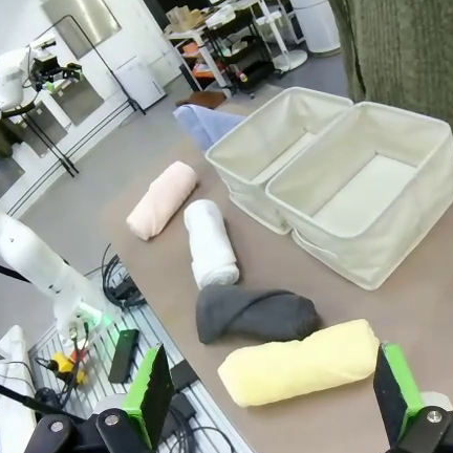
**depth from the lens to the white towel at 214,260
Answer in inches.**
Roughly 27.5 inches

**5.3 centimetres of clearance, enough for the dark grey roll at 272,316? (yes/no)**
No

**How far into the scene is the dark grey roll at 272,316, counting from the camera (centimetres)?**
Roughly 58.1 centimetres

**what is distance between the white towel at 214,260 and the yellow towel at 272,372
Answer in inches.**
Roughly 10.3 inches

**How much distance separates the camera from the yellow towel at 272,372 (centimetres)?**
Roughly 51.3 centimetres

